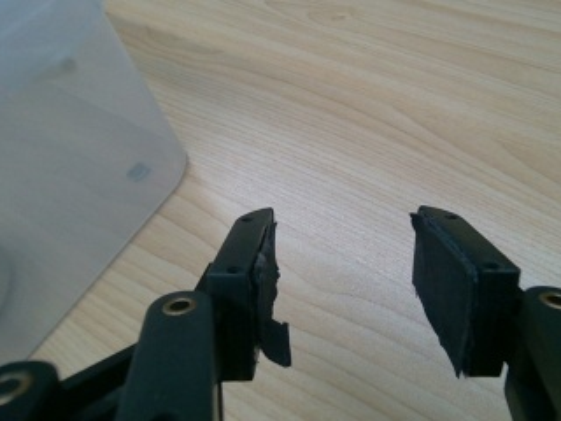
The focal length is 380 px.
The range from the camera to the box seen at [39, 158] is 144 millimeters.
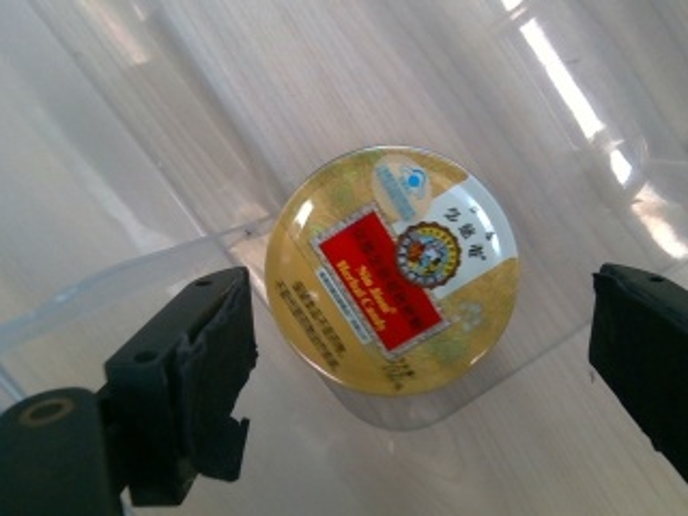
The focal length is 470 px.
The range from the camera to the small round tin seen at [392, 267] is 121 millimeters.
